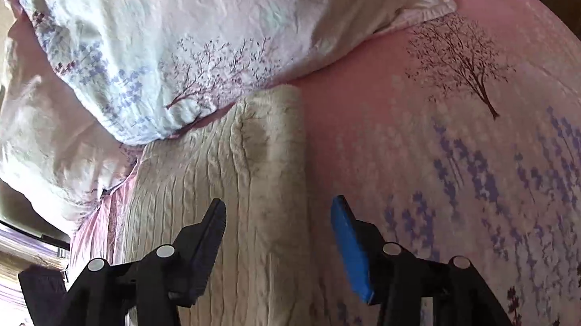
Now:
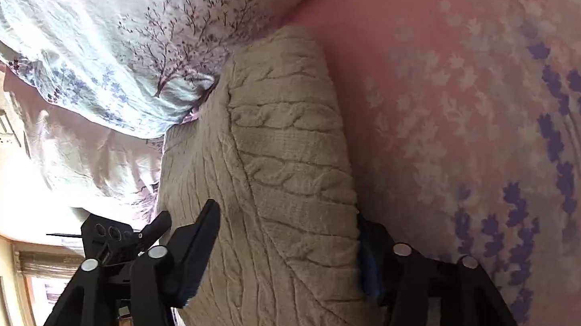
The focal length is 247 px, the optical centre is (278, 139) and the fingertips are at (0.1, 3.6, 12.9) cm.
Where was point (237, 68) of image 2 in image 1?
[247, 106]
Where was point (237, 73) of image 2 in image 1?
[247, 110]
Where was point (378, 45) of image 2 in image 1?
[346, 116]
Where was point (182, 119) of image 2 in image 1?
[167, 136]
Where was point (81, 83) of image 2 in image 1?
[102, 69]
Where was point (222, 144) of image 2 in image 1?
[234, 153]
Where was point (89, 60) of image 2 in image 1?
[130, 54]
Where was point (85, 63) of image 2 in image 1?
[125, 56]
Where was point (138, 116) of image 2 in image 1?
[136, 119]
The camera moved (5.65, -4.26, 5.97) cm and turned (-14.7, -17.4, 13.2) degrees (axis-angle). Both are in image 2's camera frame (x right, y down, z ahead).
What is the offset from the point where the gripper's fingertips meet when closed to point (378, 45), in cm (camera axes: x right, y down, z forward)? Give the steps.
Same point in image 1: (346, 116)
Lens distortion: too large to triangulate
Estimated depth ≈ 11.1 cm
Right of the camera ≈ 5.0 cm
Down from the camera ≈ -4.8 cm
Offset = (right, down, depth) − fingertips = (5.0, -4.8, 11.1) − (0.1, 3.6, 12.9) = (4.9, -8.4, -1.8) cm
Between the fingers? no
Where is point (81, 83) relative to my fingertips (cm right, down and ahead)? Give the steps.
Same point in image 1: (102, 69)
Lens distortion: too large to triangulate
Estimated depth ≈ 19.7 cm
Right of the camera ≈ -21.1 cm
Down from the camera ≈ -6.0 cm
Offset = (right, down, depth) − fingertips = (-21.1, -6.0, 19.7) − (0.1, 3.6, 12.9) = (-21.2, -9.6, 6.8) cm
Between the fingers? no
